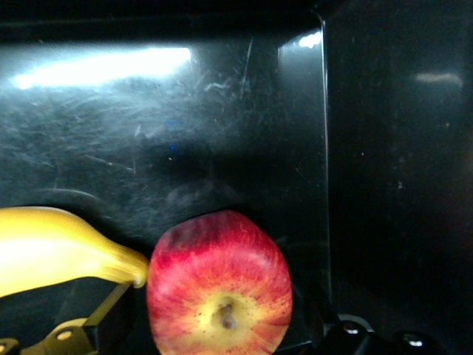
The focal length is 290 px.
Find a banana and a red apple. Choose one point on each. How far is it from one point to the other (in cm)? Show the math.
Banana: at (49, 247), depth ≈ 12.9 cm
Red apple: at (219, 296), depth ≈ 11.4 cm
Offset in the image plane ≈ 7.9 cm
Depth offset = 12.9 - 11.4 = 1.5 cm
Straight-line distance = √(offset in the image plane² + depth offset²) = √(7.9² + 1.5²) = 8.0 cm
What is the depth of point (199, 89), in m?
0.153
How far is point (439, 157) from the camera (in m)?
0.104
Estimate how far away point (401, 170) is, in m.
0.122
